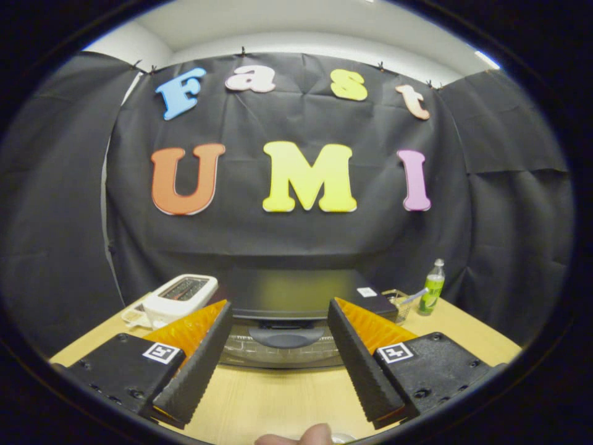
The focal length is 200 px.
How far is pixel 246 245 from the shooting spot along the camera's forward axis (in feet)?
2.112

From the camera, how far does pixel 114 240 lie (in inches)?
23.05

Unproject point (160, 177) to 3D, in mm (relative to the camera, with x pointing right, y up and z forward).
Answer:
(-504, 200, 615)

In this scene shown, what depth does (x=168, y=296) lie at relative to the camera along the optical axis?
0.315 m

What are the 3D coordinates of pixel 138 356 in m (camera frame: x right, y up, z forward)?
(-0.065, -0.064, 0.045)

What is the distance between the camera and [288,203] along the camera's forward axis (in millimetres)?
677

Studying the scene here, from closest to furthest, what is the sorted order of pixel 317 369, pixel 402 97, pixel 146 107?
pixel 317 369 → pixel 146 107 → pixel 402 97

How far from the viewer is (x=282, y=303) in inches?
11.52

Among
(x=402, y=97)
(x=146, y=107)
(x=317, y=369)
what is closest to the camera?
(x=317, y=369)

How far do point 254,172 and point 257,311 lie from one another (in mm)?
543

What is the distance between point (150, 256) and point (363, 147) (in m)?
0.952

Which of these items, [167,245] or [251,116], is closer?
[167,245]

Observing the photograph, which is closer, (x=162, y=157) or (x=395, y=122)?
(x=162, y=157)

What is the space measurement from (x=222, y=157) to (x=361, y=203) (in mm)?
533

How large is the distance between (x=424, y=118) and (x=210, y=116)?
1.003 meters

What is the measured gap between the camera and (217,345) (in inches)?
3.60

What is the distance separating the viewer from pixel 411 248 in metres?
0.727

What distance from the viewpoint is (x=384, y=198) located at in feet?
2.320

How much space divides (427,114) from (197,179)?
1.159 metres

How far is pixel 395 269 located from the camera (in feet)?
2.359

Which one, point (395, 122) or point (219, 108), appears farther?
point (395, 122)

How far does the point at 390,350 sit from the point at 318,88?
0.978m

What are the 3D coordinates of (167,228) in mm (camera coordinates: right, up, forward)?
(-457, -22, 613)
